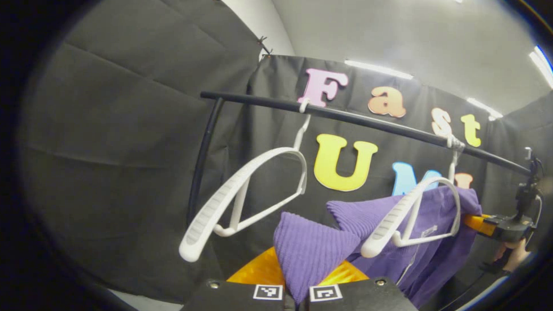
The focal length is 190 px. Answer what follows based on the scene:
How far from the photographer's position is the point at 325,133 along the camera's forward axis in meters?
0.99

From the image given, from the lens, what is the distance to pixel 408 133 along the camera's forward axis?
0.23 meters

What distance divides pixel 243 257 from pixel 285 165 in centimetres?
59.6

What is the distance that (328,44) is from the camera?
1.91m

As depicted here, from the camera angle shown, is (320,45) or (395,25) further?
(320,45)

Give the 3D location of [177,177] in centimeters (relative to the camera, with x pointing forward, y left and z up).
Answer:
(77.3, 47.6, -12.4)

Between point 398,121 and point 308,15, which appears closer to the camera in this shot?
point 398,121

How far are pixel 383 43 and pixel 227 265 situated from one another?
2.82 m

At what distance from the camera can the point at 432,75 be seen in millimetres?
1583

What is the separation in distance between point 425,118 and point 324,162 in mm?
793

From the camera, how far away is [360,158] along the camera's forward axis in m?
0.93

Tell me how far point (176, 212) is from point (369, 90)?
4.512ft

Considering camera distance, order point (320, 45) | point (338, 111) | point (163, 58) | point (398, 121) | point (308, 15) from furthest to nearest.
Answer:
point (320, 45)
point (308, 15)
point (398, 121)
point (163, 58)
point (338, 111)

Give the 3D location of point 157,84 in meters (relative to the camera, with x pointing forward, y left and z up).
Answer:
(0.624, 0.543, 0.346)

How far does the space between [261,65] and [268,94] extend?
0.976 ft

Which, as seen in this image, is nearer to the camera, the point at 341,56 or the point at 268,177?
the point at 268,177

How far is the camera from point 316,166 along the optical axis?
94.0cm

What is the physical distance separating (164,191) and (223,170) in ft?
1.14

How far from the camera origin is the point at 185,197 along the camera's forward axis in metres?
0.81

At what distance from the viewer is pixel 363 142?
3.117 ft

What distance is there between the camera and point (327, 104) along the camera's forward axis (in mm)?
1044

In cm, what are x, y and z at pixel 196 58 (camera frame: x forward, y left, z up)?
(76.3, 43.7, 56.5)

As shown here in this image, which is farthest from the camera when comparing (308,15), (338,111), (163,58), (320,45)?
(320,45)
